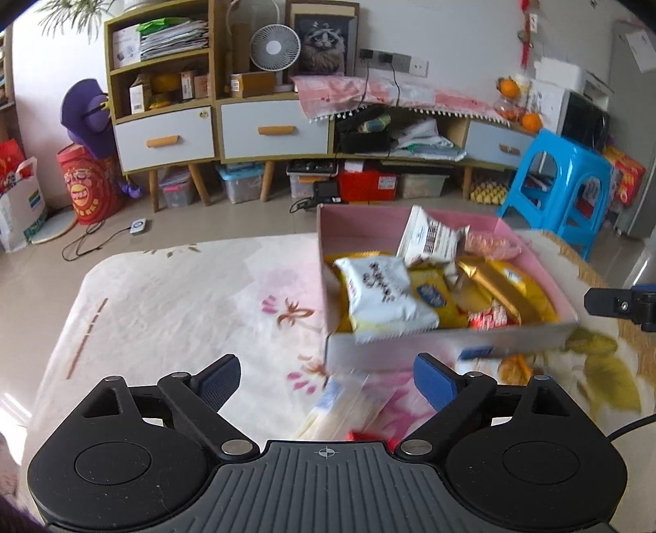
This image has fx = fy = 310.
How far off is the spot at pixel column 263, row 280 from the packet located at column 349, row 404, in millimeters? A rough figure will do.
170 millimeters
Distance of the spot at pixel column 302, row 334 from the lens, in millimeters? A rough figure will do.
268 millimeters
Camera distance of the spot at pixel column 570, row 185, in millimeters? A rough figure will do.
787 millimeters
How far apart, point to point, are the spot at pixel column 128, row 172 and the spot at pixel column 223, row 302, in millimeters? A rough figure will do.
960 millimeters
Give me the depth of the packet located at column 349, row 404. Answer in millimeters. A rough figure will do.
199 millimeters
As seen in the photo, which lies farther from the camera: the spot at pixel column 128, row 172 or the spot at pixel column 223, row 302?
the spot at pixel column 128, row 172
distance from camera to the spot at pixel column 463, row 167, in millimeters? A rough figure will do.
1173 millimeters
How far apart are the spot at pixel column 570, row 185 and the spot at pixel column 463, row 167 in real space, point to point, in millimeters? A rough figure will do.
496 millimeters
